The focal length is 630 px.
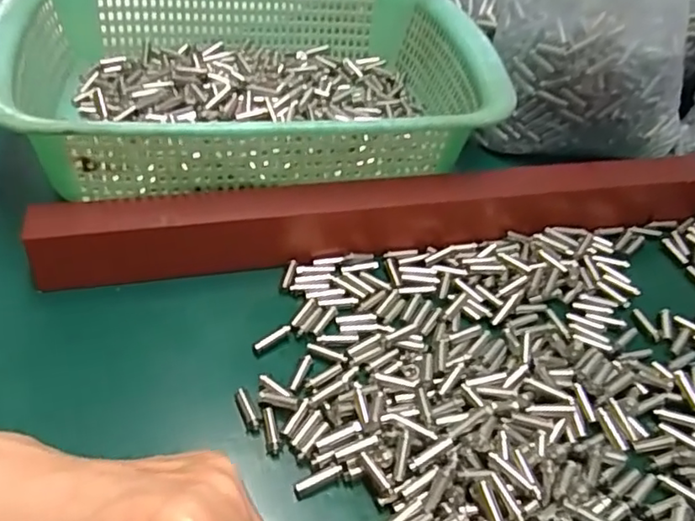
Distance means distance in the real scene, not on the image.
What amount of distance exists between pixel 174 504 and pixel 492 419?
14.6cm

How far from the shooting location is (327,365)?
0.304m

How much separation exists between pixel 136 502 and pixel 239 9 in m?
0.395

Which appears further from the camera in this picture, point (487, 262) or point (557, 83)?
point (557, 83)

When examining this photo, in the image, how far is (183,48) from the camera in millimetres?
481

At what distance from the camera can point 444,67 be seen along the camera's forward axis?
1.441 ft

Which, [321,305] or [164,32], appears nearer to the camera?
[321,305]

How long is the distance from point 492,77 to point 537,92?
44 mm

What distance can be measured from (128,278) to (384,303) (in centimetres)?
13.7

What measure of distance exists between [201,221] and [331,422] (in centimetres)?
12.1

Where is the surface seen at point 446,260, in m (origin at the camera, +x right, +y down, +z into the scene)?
(0.057, 0.000, 0.363)

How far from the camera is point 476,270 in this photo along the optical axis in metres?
0.357

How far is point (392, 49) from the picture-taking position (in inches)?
19.96

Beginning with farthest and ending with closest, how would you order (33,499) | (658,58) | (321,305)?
(658,58)
(321,305)
(33,499)

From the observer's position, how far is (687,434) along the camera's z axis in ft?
0.955

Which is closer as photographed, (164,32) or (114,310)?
(114,310)

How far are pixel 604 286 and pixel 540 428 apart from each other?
11.6cm

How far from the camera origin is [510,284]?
0.350 meters

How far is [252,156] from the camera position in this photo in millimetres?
344

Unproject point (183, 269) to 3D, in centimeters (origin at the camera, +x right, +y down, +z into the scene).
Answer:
(-8.9, 0.5, 33.8)

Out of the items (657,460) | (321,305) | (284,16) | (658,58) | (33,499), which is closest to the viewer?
(33,499)

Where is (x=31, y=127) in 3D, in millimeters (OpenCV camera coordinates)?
(-150, -63, 293)

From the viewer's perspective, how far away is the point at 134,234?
311 mm
